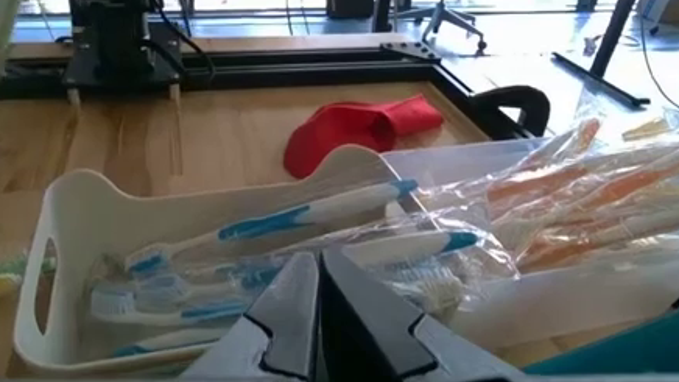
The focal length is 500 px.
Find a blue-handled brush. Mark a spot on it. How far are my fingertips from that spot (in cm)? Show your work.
Where the fingertips would meet: at (325, 266), depth ≈ 10.9 cm
Blue-handled brush: at (323, 211), depth ≈ 27.9 cm
Ahead = object depth − fingertip depth = 27.9 − 10.9 = 17.0 cm
Right of the fingertips ≈ 1.5 cm
Down from the fingertips ≈ -0.1 cm
Distance = √(ahead² + right² + down²) = √(17.0² + 1.5² + (-0.1)²) = 17.1 cm
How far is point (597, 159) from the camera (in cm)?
30.8
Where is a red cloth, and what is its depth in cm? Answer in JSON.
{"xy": [344, 122], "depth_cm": 45.3}
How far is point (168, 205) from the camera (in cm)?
30.8
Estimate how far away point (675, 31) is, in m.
3.548
